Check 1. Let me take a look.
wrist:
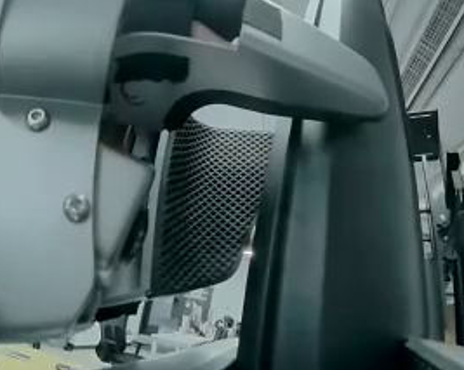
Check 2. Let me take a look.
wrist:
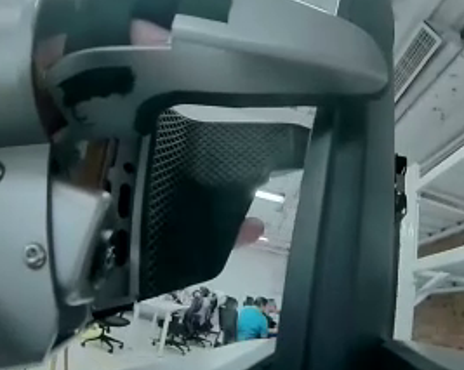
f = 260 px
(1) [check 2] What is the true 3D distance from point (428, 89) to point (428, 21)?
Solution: 42.1 cm.
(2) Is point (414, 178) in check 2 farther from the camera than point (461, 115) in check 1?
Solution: Nope.
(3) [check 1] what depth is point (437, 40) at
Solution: 103.3 cm.
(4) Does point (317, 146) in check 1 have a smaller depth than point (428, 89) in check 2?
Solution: Yep.
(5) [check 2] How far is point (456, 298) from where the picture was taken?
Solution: 113.5 cm.
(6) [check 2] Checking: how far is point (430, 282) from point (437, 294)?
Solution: 69.9 cm.
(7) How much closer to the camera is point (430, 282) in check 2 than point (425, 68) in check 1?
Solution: 25.1 cm.
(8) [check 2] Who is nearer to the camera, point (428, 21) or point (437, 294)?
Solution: Point (428, 21).
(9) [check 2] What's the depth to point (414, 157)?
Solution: 182.9 cm.
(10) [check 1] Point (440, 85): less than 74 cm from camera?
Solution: Nope.
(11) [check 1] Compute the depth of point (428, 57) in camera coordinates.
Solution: 112.8 cm.
